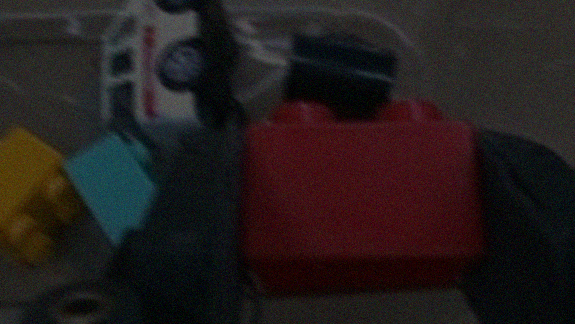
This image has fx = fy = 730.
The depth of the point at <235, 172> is nine centimetres.
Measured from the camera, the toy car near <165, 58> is twenty-two centimetres away.
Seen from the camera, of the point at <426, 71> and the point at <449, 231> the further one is the point at <426, 71>.
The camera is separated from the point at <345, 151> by ten centimetres.
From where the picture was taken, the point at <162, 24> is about twenty-two centimetres away.
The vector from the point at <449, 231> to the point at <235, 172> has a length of three centimetres.
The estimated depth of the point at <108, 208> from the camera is twenty-one centimetres.
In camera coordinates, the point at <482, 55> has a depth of twenty-two centimetres.
